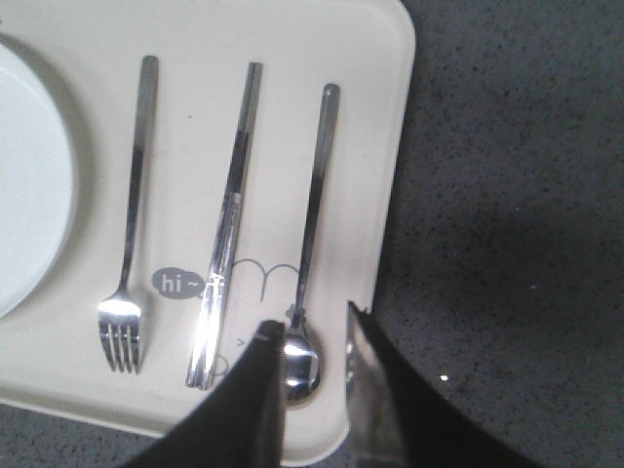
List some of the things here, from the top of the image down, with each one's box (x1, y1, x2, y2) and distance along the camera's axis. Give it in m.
1. white tray: [0, 0, 414, 466], 0.290 m
2. white plate: [0, 45, 73, 316], 0.287 m
3. metal fork: [98, 56, 159, 373], 0.273 m
4. metal spoon: [284, 84, 340, 404], 0.270 m

